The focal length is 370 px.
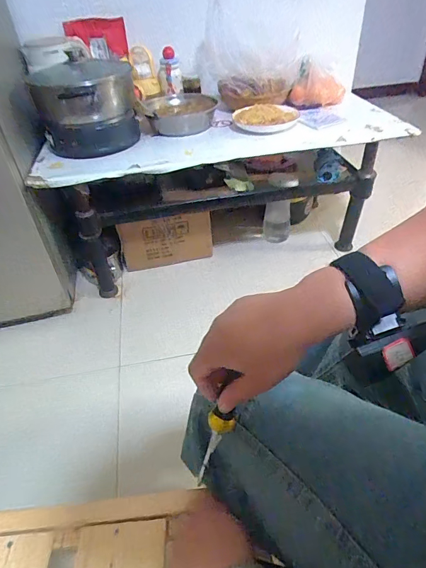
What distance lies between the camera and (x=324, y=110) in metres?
1.187

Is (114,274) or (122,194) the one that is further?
(114,274)

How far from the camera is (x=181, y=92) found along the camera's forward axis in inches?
48.59

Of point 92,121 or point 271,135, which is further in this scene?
point 271,135

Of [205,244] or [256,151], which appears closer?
[256,151]

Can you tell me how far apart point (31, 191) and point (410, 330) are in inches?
37.12

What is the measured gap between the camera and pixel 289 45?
3.662ft

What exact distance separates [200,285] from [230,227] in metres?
0.248

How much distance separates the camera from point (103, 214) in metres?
1.059

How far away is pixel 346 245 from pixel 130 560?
123.2 centimetres

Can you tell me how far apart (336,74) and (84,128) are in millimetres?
890

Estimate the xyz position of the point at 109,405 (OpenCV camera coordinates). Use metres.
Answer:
(-0.277, 0.324, 0.985)

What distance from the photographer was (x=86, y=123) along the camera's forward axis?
0.948 meters

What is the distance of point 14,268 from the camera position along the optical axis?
1.088 m

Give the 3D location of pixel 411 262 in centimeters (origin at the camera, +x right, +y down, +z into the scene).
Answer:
(15.0, -1.6, 27.8)

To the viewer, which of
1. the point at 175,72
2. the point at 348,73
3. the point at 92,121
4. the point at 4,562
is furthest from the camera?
the point at 348,73

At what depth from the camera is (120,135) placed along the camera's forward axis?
3.330ft

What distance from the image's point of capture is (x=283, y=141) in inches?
42.85

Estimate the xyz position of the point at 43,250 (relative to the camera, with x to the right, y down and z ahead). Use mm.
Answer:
(-506, -99, 1103)

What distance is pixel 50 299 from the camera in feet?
3.865

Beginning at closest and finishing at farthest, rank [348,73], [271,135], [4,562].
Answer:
[4,562], [271,135], [348,73]

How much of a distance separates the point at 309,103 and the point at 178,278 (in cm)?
74.0

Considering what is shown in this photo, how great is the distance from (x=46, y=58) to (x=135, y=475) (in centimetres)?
118.4
